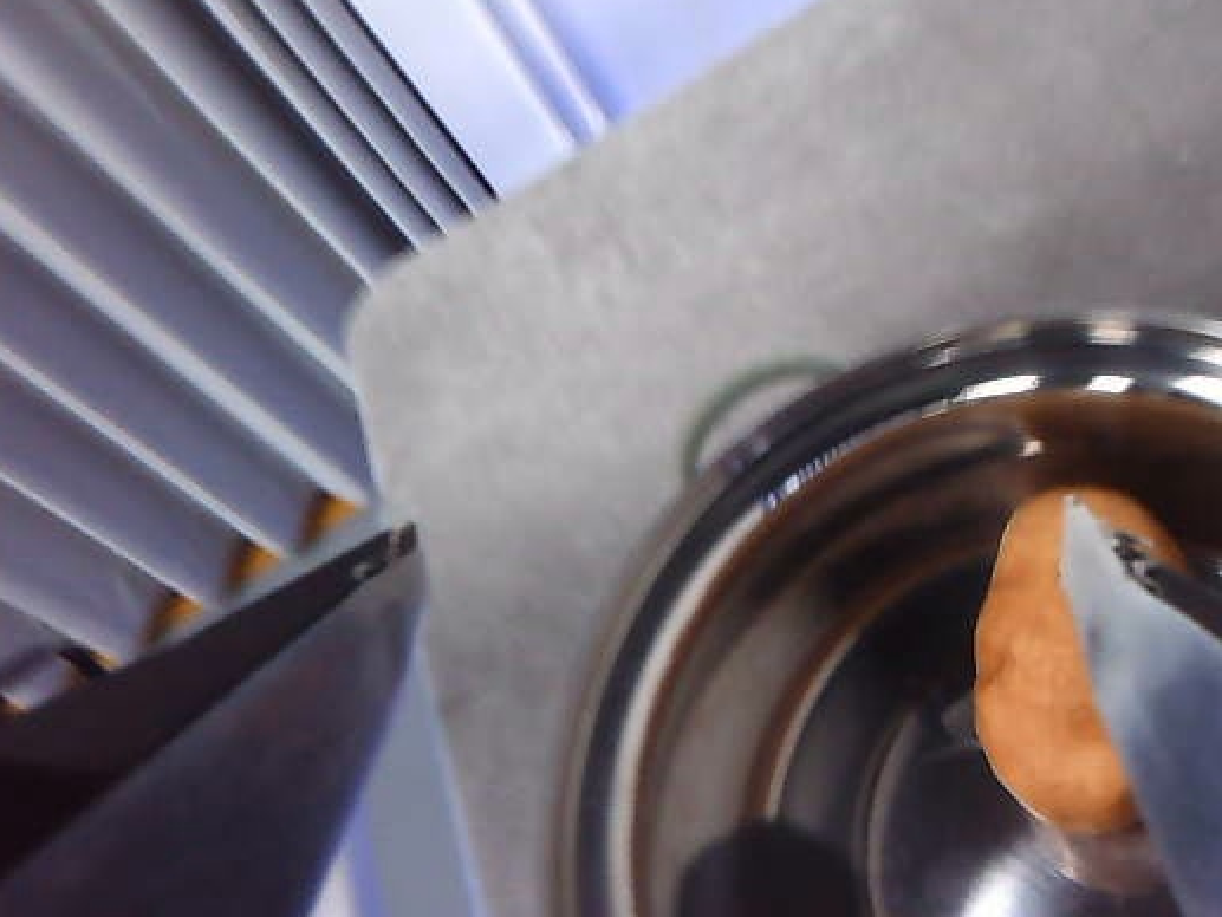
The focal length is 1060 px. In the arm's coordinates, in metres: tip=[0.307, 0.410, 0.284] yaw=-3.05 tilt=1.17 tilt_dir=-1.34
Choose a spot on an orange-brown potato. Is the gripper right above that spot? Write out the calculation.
Orange-brown potato: pixel (1041, 729)
Going straight down, the gripper lands: below the picture
Offset right in the picture ≈ 0.024 m
Offset up in the picture ≈ 0.044 m
Picture right, in the arm's axes = (cos(yaw), sin(yaw)) = (cos(-3.05), sin(-3.05)) = (-0.996, -0.091)
Picture up, in the arm's axes = (-sin(yaw), cos(yaw)) = (0.091, -0.996)
Move = offset right * picture right + offset up * picture up = 0.024 * (-0.996, -0.091) + 0.044 * (0.091, -0.996) = (-0.020, -0.046) m
Target = tip + move = (0.307, 0.410) + (-0.020, -0.046) = (0.287, 0.364) m
Distance to move = sqrt((-0.020)^2 + (-0.046)^2) = 0.050 m
Lined up (within 0.02 m)? 0.050 >= 0.02, so no
